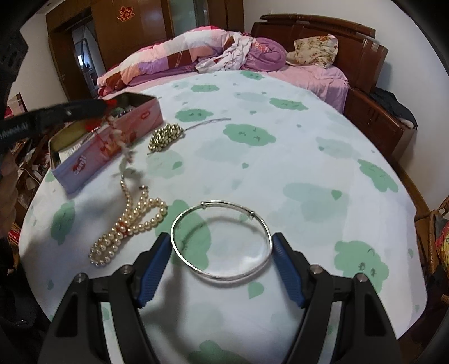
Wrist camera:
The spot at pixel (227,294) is 0.0 cm above the table.
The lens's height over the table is 12.4 cm.
